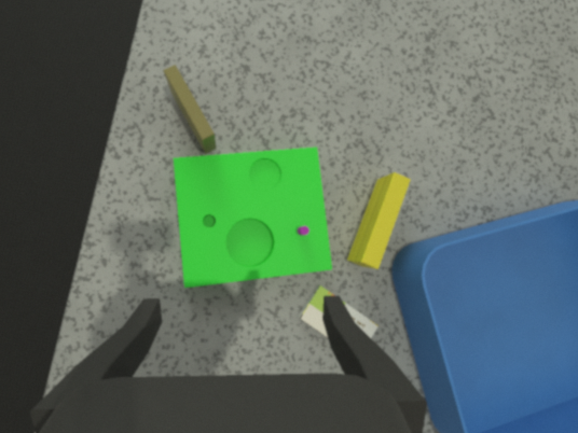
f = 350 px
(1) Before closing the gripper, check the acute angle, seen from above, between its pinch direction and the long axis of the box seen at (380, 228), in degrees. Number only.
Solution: 67
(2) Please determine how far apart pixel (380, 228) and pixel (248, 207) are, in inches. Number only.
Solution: 5
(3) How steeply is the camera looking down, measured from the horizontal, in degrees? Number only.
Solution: 79
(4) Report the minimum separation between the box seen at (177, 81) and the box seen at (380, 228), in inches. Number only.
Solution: 7
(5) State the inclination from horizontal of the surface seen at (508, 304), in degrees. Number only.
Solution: 0
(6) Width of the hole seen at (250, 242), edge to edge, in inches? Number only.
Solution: 2
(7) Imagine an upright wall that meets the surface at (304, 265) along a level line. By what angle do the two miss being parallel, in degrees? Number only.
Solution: 90
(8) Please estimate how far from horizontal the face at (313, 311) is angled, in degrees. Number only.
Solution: 1
